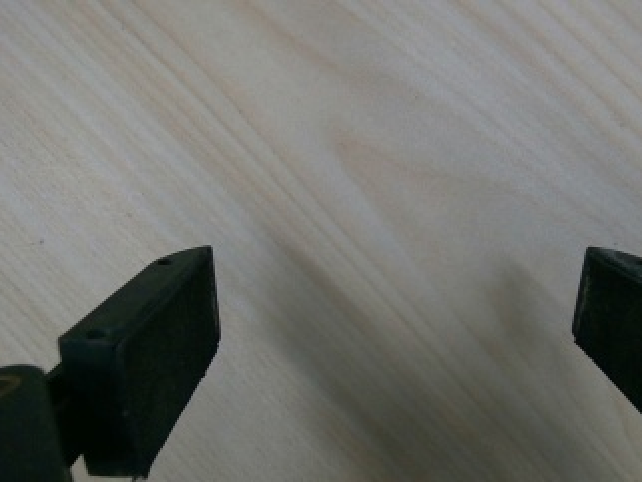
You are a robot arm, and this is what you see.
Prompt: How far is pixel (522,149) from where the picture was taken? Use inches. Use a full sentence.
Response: The camera sees pixel (522,149) at a depth of 4.4 inches.

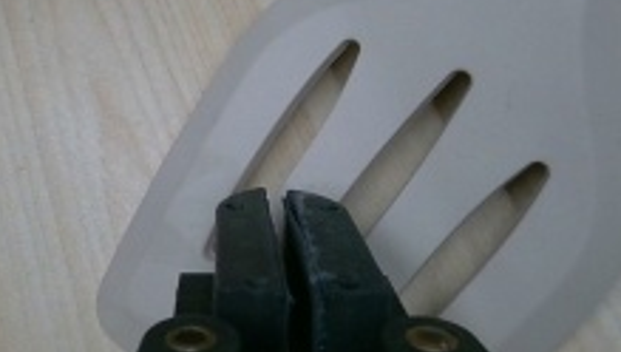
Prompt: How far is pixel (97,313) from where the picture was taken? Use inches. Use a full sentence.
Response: The camera sees pixel (97,313) at a depth of 4.7 inches.

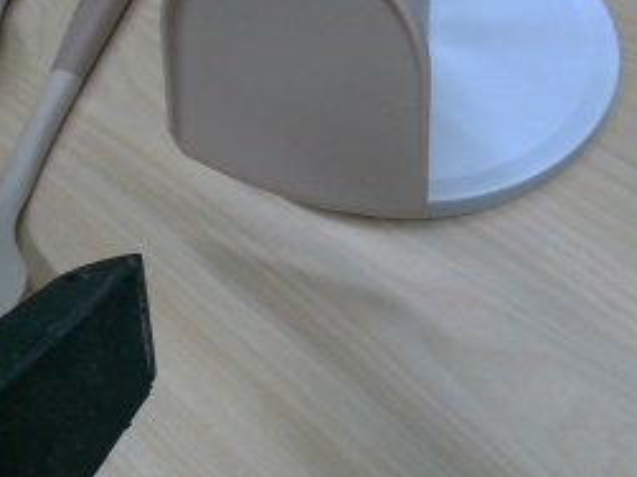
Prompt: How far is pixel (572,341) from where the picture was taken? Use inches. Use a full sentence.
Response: The camera sees pixel (572,341) at a depth of 8.0 inches.

